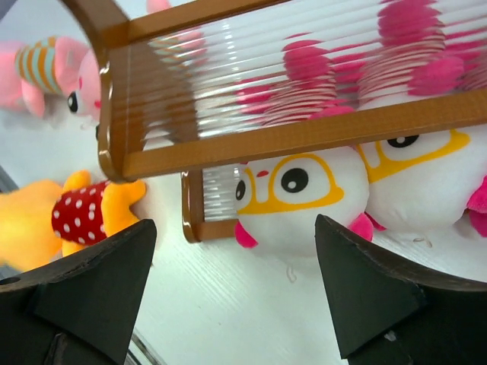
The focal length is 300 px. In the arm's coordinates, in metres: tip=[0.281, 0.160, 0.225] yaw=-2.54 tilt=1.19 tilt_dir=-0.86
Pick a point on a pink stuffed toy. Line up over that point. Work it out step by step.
Pink stuffed toy: at (41, 68)
Spot straight below the gripper: (275, 245)
Gap right in the picture ~ -0.315 m
Gap up in the picture ~ 0.250 m
Picture right, in the arm's axes = (cos(yaw), sin(yaw)) = (cos(-2.54), sin(-2.54)) = (-0.824, -0.566)
Picture up, in the arm's axes = (-sin(yaw), cos(yaw)) = (0.566, -0.824)
Move = gap right * picture right + gap up * picture up = -0.315 * (-0.824, -0.566) + 0.250 * (0.566, -0.824) = (0.401, -0.028) m
Target = tip + move = (0.281, 0.160) + (0.401, -0.028) = (0.682, 0.132) m
Distance to move = sqrt(0.401**2 + (-0.028)**2) = 0.402 m
Lined up already (within 0.02 m)? 0.402 >= 0.02, so no
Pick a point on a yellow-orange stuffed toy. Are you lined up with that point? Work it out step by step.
Yellow-orange stuffed toy: at (48, 218)
Spot straight below the gripper: (275, 245)
Gap right in the picture ~ -0.269 m
Gap up in the picture ~ 0.041 m
Picture right, in the arm's axes = (cos(yaw), sin(yaw)) = (cos(-2.54), sin(-2.54)) = (-0.824, -0.566)
Picture up, in the arm's axes = (-sin(yaw), cos(yaw)) = (0.566, -0.824)
Move = gap right * picture right + gap up * picture up = -0.269 * (-0.824, -0.566) + 0.041 * (0.566, -0.824) = (0.245, 0.118) m
Target = tip + move = (0.281, 0.160) + (0.245, 0.118) = (0.526, 0.278) m
Distance to move = sqrt(0.245**2 + 0.118**2) = 0.272 m
Lined up (within 0.02 m)? 0.272 >= 0.02, so no
